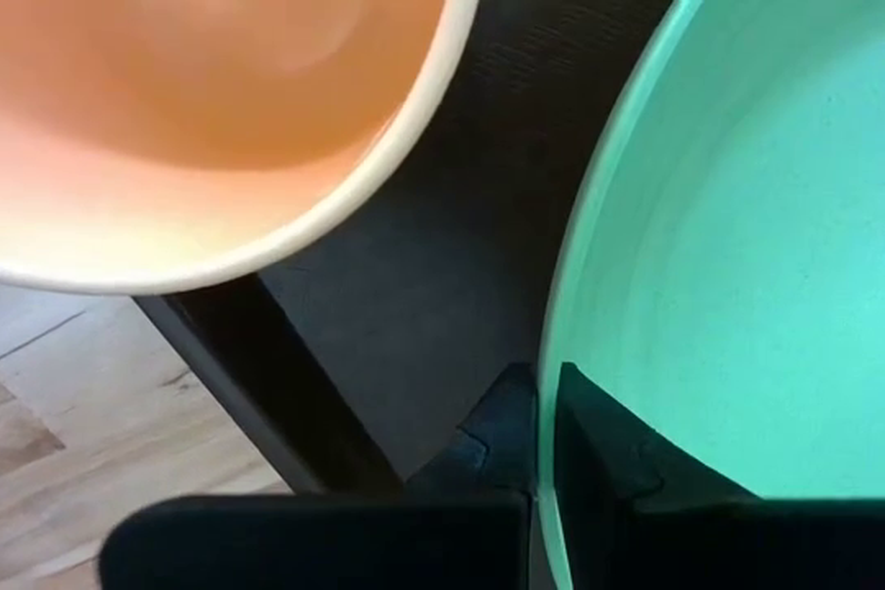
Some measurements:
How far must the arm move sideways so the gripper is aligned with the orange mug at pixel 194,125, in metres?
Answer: left 0.08 m
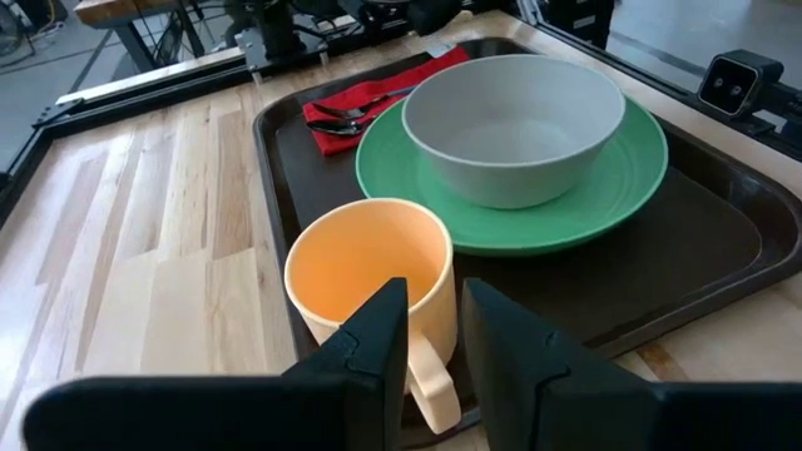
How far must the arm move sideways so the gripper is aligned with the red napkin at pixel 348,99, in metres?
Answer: left 0.08 m
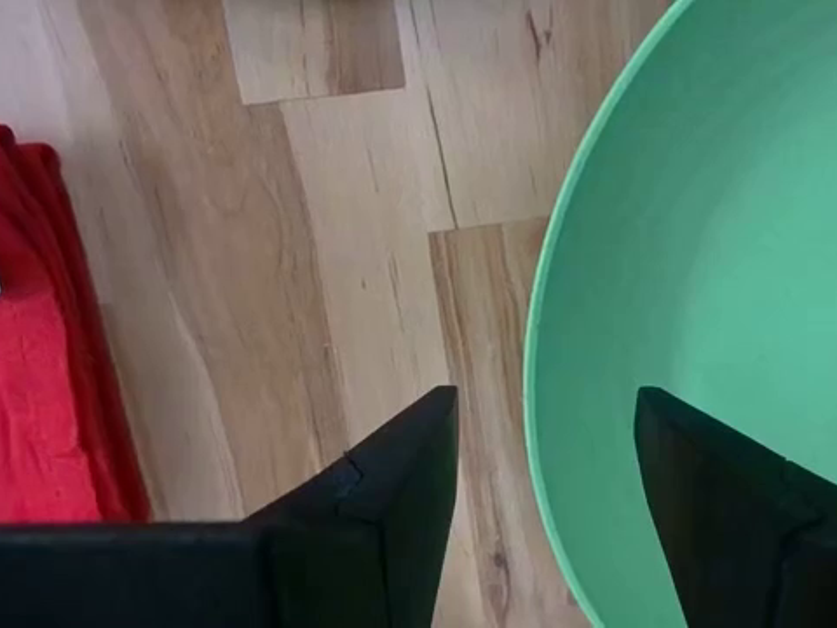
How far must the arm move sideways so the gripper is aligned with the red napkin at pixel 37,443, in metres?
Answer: left 0.13 m
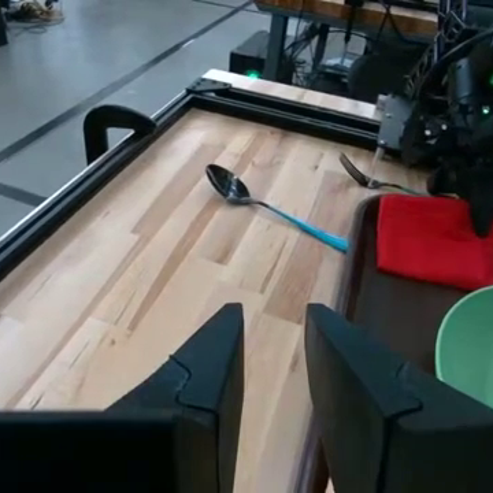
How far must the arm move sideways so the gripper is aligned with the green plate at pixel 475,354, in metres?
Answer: right 0.19 m
